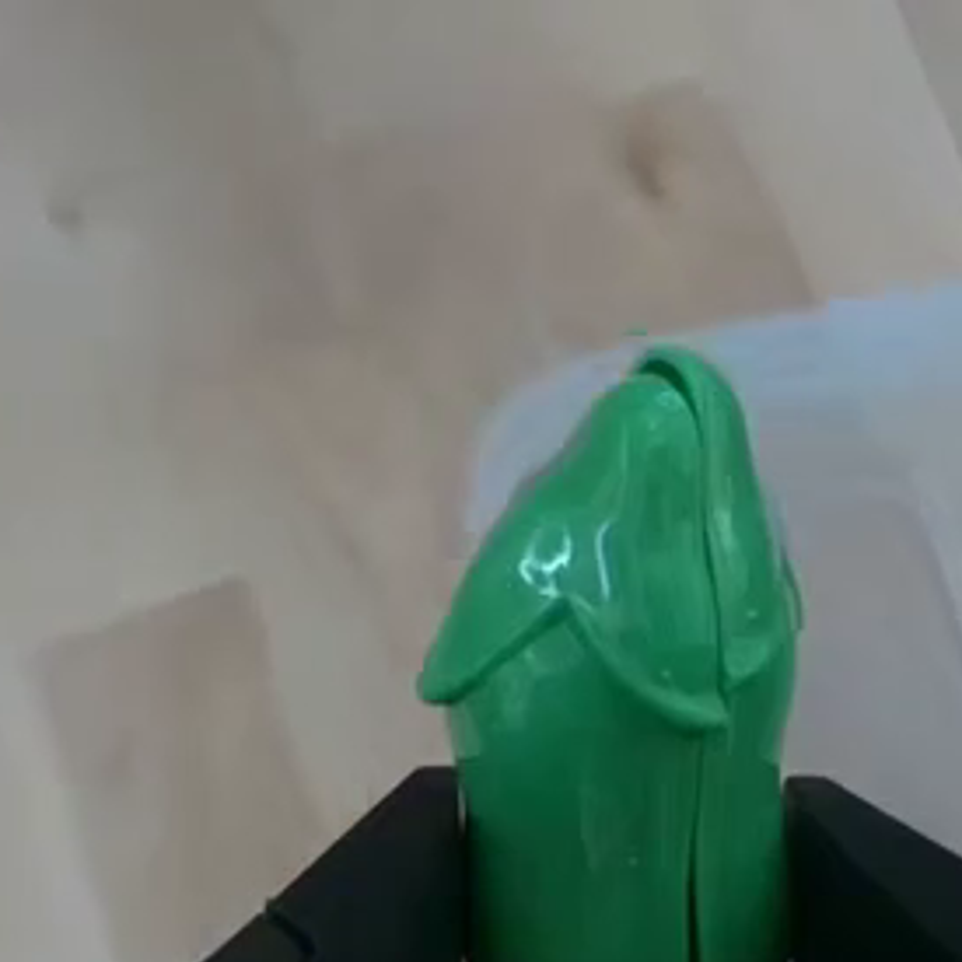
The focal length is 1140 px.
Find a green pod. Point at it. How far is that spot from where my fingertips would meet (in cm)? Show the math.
Where the fingertips would meet: pixel (649, 838), depth: about 11.0 cm
Green pod: pixel (610, 662), depth: about 8.7 cm
Ahead = object depth - fingertip depth = 8.7 - 11.0 = -2.3 cm
Right of the fingertips: about -0.5 cm
Down from the fingertips: about -1.7 cm
Distance = sqrt(ahead^2 + right^2 + down^2) = sqrt((-2.3)^2 + (-0.5)^2 + (-1.7)^2) = 2.9 cm
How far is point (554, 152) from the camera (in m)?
0.25
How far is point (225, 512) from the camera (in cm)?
23.5
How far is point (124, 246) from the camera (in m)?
0.24
